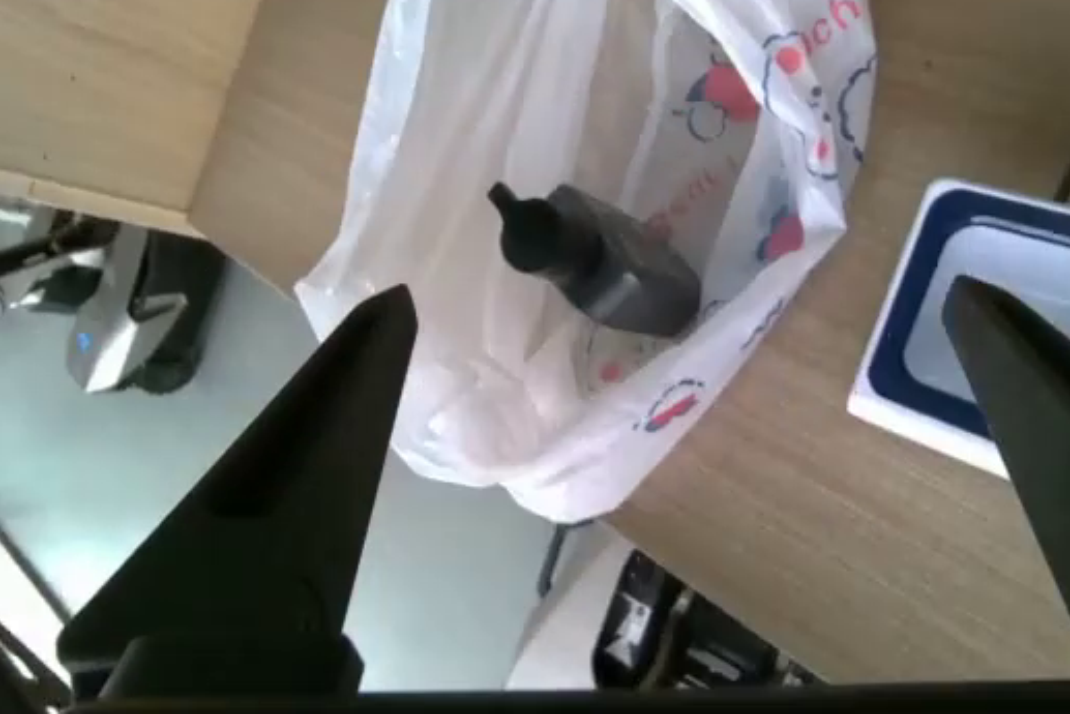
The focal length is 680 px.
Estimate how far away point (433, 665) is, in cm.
136.2
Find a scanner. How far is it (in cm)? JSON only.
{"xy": [1064, 280], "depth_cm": 24.8}
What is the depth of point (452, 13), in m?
0.326
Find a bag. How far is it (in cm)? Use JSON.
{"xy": [503, 417], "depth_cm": 35.0}
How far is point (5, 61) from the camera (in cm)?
47.6
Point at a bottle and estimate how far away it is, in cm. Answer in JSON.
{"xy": [607, 259], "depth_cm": 29.3}
